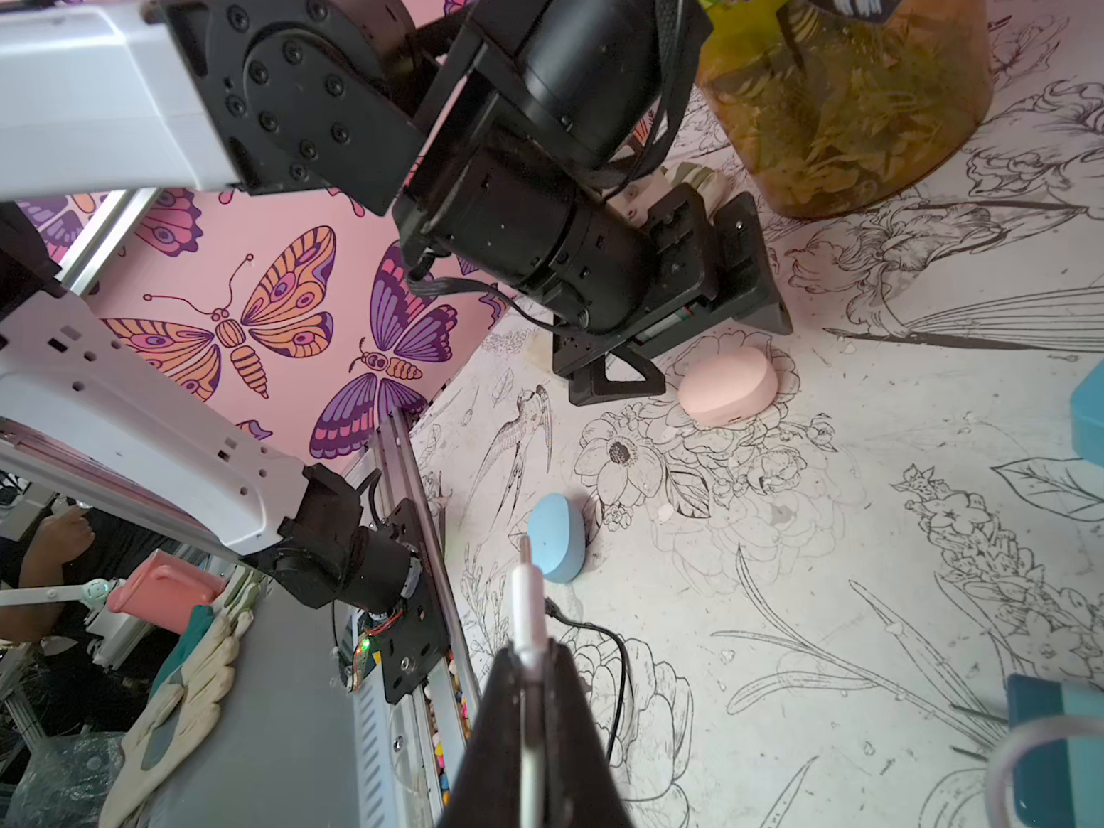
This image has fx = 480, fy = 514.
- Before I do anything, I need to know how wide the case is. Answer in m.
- Roughly 0.04 m.
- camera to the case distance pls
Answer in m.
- Roughly 0.31 m.
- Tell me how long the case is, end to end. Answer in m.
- Roughly 0.06 m.
